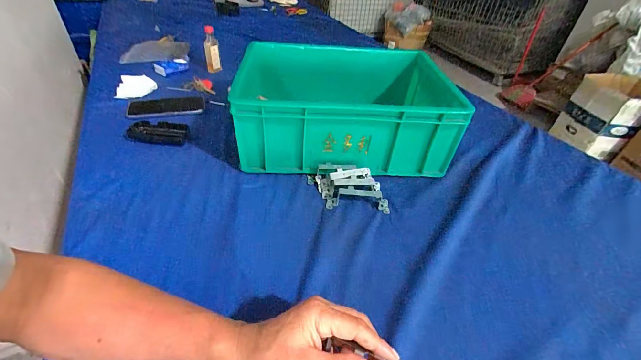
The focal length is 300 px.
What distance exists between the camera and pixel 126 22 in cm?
123.4

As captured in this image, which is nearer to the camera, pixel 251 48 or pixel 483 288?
pixel 483 288

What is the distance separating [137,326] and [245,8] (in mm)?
1497

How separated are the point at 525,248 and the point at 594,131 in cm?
163.3

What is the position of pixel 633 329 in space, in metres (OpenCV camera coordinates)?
(0.381, 0.182, 0.370)

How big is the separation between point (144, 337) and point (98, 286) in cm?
7.3

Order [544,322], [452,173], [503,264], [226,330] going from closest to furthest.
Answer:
[226,330]
[544,322]
[503,264]
[452,173]

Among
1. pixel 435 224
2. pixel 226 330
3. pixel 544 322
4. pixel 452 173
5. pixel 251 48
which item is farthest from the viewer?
pixel 251 48

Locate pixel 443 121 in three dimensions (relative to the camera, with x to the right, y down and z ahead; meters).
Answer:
(0.201, -0.096, 0.496)

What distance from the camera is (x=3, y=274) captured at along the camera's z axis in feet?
0.816

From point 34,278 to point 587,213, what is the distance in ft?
2.510

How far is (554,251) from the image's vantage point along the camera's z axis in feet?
1.508

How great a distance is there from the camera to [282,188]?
52.9cm

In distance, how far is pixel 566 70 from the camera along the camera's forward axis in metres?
2.167

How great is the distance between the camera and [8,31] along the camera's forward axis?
108.7 centimetres

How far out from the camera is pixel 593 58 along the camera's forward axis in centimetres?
204.0

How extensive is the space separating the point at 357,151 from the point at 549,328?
1.177 feet

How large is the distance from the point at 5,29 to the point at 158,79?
77.2cm

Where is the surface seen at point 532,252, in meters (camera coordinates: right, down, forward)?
(0.321, 0.109, 0.459)

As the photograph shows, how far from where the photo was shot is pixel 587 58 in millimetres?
2069

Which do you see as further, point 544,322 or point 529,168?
point 529,168

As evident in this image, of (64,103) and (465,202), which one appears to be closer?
(465,202)

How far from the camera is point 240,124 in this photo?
0.490 meters
